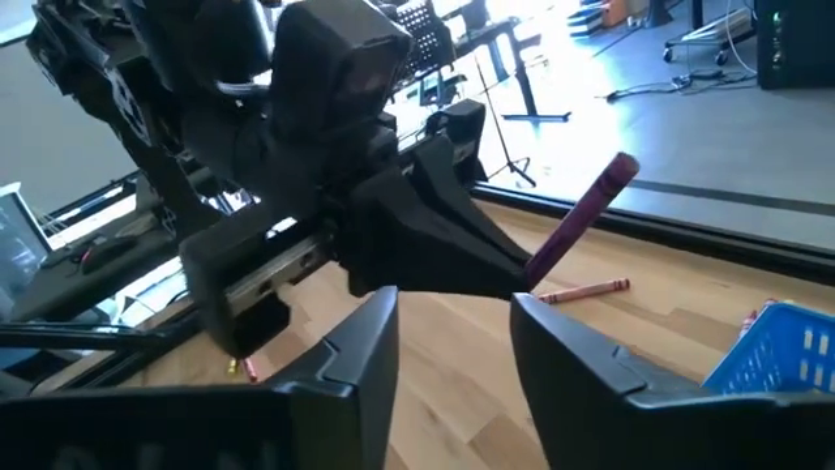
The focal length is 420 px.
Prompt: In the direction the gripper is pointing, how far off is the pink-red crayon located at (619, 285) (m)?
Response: 0.258 m

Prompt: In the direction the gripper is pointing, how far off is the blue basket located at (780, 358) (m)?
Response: 0.122 m

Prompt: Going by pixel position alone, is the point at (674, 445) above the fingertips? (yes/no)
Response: no

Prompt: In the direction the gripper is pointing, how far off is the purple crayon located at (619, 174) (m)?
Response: 0.028 m

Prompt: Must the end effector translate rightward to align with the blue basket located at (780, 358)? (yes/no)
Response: yes

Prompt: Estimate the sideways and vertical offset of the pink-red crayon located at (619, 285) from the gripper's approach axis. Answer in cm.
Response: 17.1 cm to the right and 12.7 cm down

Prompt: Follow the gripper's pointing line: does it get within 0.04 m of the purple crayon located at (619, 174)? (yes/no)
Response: no

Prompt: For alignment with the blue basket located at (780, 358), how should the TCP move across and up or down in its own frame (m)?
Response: 0.211 m to the right and 0.108 m down

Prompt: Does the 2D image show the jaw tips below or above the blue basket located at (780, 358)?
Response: above

